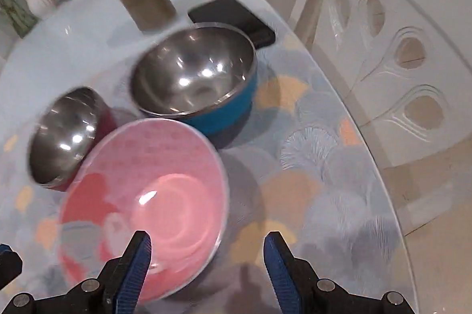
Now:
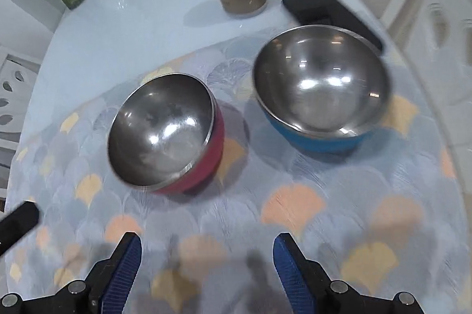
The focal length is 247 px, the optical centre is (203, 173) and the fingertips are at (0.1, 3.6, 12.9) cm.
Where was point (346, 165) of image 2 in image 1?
[229, 148]
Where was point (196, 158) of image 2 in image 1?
[84, 154]
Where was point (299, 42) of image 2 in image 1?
[174, 44]
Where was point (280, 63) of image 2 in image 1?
[156, 66]
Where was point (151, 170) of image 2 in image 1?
[58, 171]
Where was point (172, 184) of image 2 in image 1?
[64, 179]
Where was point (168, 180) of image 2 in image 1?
[63, 175]
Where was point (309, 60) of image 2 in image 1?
[184, 58]
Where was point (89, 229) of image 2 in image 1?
[24, 233]
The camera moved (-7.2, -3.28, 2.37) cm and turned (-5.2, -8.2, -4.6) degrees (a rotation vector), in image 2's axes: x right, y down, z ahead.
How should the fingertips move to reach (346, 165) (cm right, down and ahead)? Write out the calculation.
In image 1: (229, 148)
Lens distortion: too large to triangulate
Estimated depth ~ 19.8 cm
Right of the camera ~ 13.0 cm
Down from the camera ~ -0.8 cm
Offset = (right, down, depth) - fingertips = (13.0, -0.8, 19.8) - (0.1, 3.6, 12.9) = (12.9, -4.4, 6.9) cm
If I closed now, would that point be between the fingertips? no
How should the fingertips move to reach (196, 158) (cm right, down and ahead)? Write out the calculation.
In image 1: (84, 154)
Lens distortion: too large to triangulate
Estimated depth ~ 19.3 cm
Right of the camera = (x - centre x) * depth / focal length = (196 - 203) * 19.3 / 247 = -0.5 cm
Down from the camera = (y - centre y) * depth / focal length = (158 - 173) * 19.3 / 247 = -1.2 cm
Offset = (right, down, depth) - fingertips = (-0.5, -1.2, 19.3) - (0.1, 3.6, 12.9) = (-0.6, -4.8, 6.4) cm
If I closed now, would that point be between the fingertips? no
